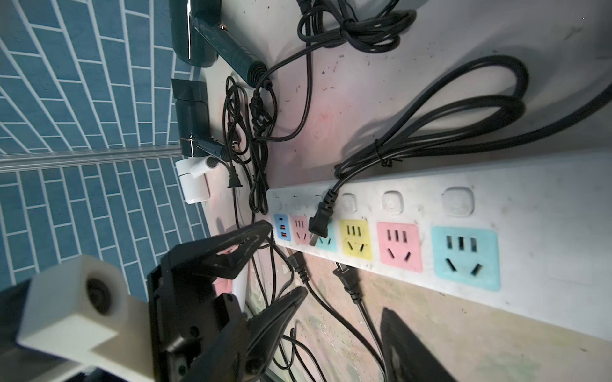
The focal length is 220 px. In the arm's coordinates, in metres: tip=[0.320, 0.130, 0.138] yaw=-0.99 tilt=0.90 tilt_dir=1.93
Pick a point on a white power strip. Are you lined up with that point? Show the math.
White power strip: at (530, 211)
Where the gripper would land if lowered straight down: (414, 248)
Error right in the image ≈ 0.050 m
Error up in the image ≈ 0.041 m
Image right, in the arm's axes = (cos(yaw), sin(yaw)) = (cos(-0.99), sin(-0.99)) = (0.549, -0.836)
Image up, in the arm's axes = (-sin(yaw), cos(yaw)) = (0.836, 0.549)
Move = error right × image right + error up × image up = 0.050 × (0.549, -0.836) + 0.041 × (0.836, 0.549) = (0.062, -0.019) m
Target = tip + move = (0.320, 0.130) + (0.062, -0.019) = (0.382, 0.111) m
Length of the move = √(0.062² + (-0.019)²) = 0.065 m
Lined up (within 0.02 m)? 0.065 ≥ 0.02, so no
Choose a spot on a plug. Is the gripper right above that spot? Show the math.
Plug: at (319, 220)
Where the gripper would land if lowered straight down: (414, 248)
Error right in the image ≈ -0.081 m
Error up in the image ≈ -0.003 m
Image right, in the arm's axes = (cos(yaw), sin(yaw)) = (cos(-0.99), sin(-0.99)) = (0.549, -0.836)
Image up, in the arm's axes = (-sin(yaw), cos(yaw)) = (0.836, 0.549)
Move = error right × image right + error up × image up = -0.081 × (0.549, -0.836) + (-0.003) × (0.836, 0.549) = (-0.047, 0.066) m
Target = tip + move = (0.320, 0.130) + (-0.047, 0.066) = (0.273, 0.196) m
Length of the move = √((-0.047)² + 0.066²) = 0.081 m
Lined up (within 0.02 m)? 0.081 ≥ 0.02, so no
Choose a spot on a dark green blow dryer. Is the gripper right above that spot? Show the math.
Dark green blow dryer: at (207, 38)
Where the gripper would land if lowered straight down: (414, 248)
Error right in the image ≈ -0.337 m
Error up in the image ≈ 0.197 m
Image right, in the arm's axes = (cos(yaw), sin(yaw)) = (cos(-0.99), sin(-0.99)) = (0.549, -0.836)
Image up, in the arm's axes = (-sin(yaw), cos(yaw)) = (0.836, 0.549)
Move = error right × image right + error up × image up = -0.337 × (0.549, -0.836) + 0.197 × (0.836, 0.549) = (-0.020, 0.390) m
Target = tip + move = (0.320, 0.130) + (-0.020, 0.390) = (0.300, 0.520) m
Length of the move = √((-0.020)² + 0.390²) = 0.391 m
Lined up (within 0.02 m)? 0.391 ≥ 0.02, so no
